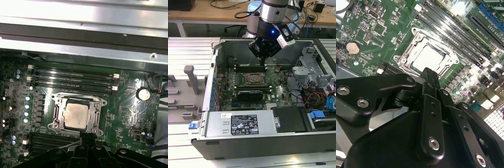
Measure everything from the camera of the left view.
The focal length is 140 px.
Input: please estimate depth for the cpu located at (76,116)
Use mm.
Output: About 248 millimetres
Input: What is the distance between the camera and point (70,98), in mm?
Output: About 250 millimetres
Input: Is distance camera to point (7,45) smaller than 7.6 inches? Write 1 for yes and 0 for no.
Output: 1
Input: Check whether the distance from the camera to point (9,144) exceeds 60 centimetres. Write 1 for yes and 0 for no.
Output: 0
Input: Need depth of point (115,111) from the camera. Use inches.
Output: About 10.0 inches
